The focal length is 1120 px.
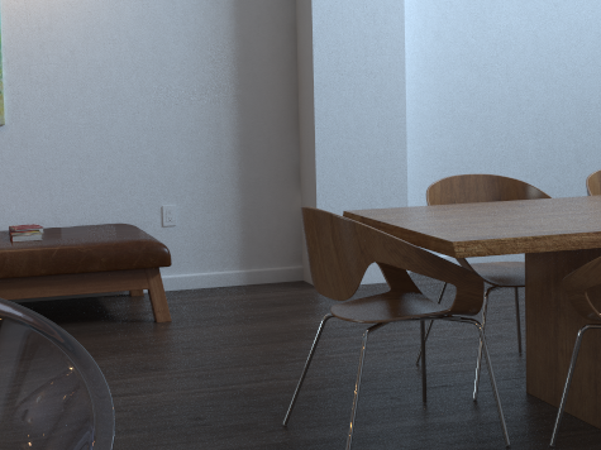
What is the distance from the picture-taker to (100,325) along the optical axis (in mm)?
5952

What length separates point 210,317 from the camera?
240 inches

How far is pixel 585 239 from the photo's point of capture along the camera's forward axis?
368cm

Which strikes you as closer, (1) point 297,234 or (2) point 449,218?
(2) point 449,218

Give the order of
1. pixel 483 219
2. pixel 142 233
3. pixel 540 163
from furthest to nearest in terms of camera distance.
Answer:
pixel 540 163
pixel 142 233
pixel 483 219

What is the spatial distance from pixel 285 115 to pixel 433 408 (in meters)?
3.07

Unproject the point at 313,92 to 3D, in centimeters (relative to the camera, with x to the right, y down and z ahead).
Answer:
(8, -80, 678)

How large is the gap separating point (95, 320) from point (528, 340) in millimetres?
2544

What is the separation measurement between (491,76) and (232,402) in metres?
3.75

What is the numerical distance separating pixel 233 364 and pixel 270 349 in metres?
0.32

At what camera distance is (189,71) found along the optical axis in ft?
22.3

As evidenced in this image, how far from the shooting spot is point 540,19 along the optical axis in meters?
7.53

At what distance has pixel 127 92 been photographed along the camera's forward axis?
6.70 m

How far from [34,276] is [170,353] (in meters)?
0.93

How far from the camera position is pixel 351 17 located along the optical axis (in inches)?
267

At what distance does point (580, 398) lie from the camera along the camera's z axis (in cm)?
420

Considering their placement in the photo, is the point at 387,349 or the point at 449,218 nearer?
the point at 449,218

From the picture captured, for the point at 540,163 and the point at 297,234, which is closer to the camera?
the point at 297,234

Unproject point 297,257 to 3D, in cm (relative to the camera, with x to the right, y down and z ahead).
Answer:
(-2, 20, 717)

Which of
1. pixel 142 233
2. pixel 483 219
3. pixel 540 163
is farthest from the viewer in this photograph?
pixel 540 163

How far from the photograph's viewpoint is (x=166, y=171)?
6834mm

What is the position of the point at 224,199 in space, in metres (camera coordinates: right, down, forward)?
(-0.47, -0.16, 6.97)

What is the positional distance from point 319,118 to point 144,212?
1211mm
